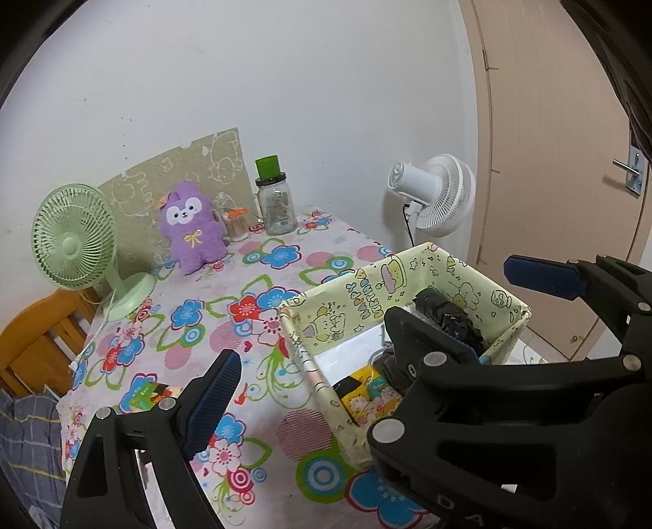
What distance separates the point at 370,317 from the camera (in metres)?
0.289

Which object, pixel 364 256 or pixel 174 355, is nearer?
pixel 174 355

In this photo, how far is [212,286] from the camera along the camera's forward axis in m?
0.458

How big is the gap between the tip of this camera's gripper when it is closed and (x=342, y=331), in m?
0.151

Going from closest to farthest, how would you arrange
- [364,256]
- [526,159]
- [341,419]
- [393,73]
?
[341,419] < [364,256] < [393,73] < [526,159]

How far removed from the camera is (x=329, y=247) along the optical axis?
1.673 feet

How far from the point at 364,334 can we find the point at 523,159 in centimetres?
107.1

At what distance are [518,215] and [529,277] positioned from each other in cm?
111.4

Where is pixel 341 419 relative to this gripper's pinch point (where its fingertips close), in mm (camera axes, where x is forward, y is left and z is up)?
(9, -8, -49)

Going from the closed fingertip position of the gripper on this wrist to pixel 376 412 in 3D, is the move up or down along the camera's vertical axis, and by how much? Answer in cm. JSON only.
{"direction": "down", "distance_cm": 7.9}

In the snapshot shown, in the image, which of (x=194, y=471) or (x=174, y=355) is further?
(x=174, y=355)

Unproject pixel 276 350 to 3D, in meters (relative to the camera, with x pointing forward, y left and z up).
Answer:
(0.315, 0.068, -0.087)

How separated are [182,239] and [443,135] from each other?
102.5 centimetres

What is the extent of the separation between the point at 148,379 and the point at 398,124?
3.237 feet

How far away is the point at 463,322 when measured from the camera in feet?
0.733

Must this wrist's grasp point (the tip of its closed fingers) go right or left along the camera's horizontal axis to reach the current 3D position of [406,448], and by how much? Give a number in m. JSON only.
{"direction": "right", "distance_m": 0.018}

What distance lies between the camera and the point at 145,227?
1.722ft

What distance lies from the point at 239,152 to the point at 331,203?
33.2 cm

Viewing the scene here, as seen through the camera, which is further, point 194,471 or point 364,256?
point 364,256

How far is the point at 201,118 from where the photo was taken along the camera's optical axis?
46.6 centimetres

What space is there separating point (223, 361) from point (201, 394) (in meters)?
0.022

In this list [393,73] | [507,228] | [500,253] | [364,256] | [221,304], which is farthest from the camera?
[500,253]

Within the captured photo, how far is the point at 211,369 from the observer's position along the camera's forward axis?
0.093 m

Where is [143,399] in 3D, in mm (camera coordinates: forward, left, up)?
(224, 231, -144)

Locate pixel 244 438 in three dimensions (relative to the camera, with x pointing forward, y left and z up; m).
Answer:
(0.220, 0.090, -0.165)

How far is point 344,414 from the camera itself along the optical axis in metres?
0.143

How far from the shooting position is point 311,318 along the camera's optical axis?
0.252m
